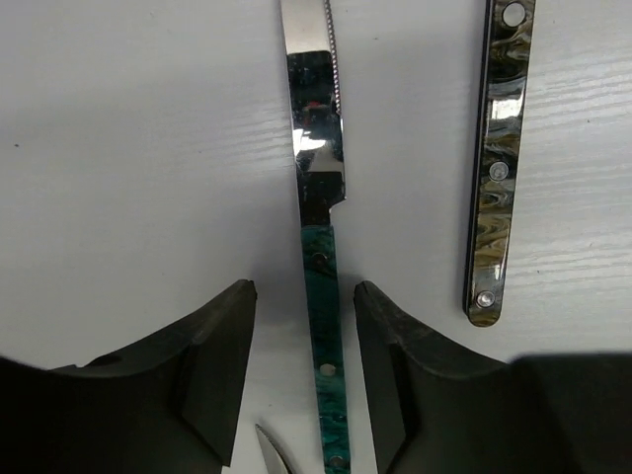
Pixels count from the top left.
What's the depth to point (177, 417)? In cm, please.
7.2 cm or so.
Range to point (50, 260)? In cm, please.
It's roughly 15.8 cm from the lens.
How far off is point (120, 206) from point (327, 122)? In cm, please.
Somewhere around 8.5 cm.
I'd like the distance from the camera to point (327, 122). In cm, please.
Roughly 13.1 cm from the viewpoint.
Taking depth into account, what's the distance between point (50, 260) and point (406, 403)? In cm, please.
The distance is about 15.7 cm.
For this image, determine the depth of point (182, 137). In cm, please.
I'd estimate 13.9 cm.
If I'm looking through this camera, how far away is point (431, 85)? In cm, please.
It's about 12.6 cm away.
